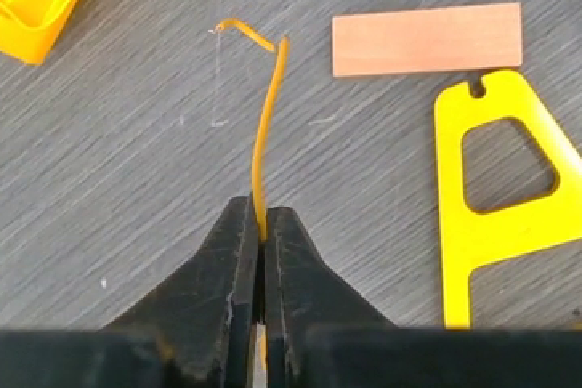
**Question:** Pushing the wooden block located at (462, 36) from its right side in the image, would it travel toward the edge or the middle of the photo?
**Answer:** the middle

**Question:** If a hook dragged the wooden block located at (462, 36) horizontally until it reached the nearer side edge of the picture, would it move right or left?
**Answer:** right

